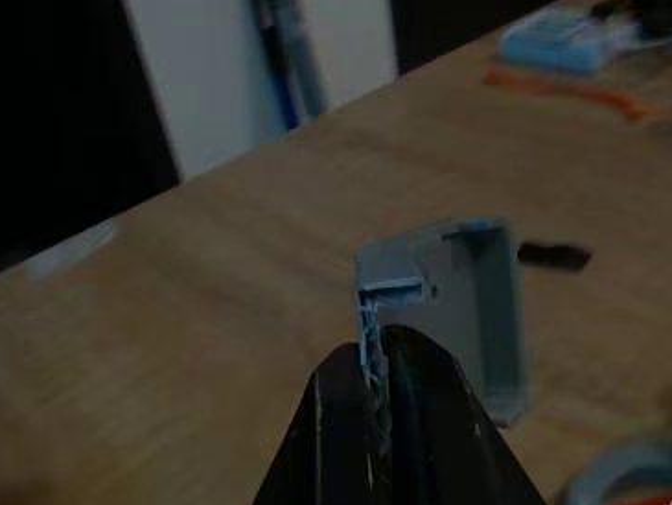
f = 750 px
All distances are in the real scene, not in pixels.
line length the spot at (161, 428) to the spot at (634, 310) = 19 centimeters
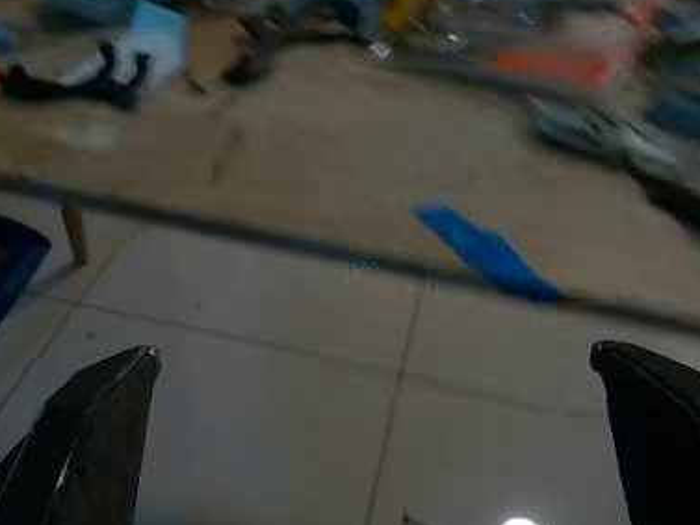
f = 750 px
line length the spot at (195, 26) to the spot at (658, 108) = 24 centimeters
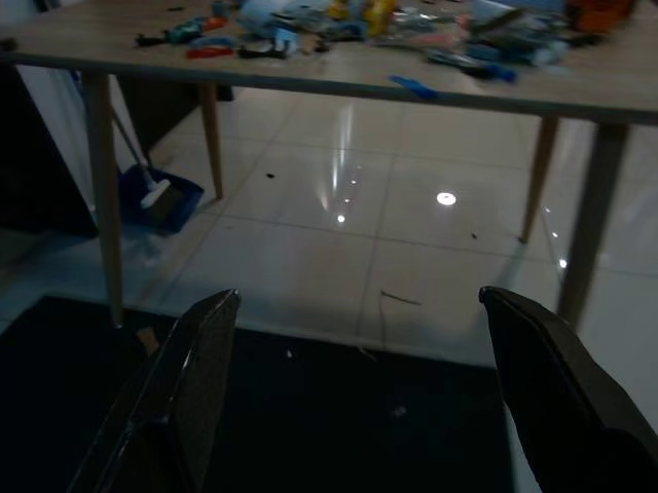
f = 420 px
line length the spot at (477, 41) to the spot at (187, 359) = 66 centimeters
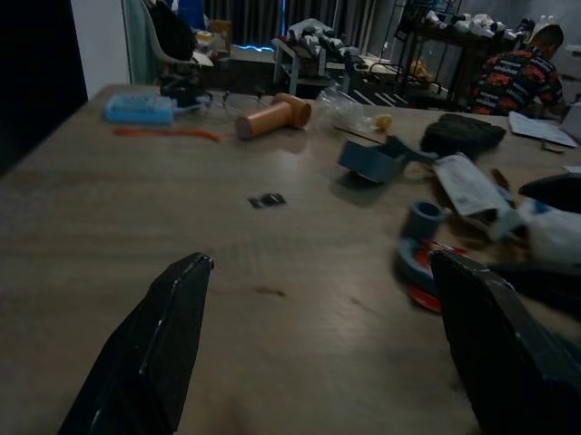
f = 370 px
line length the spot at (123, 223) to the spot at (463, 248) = 28 centimeters
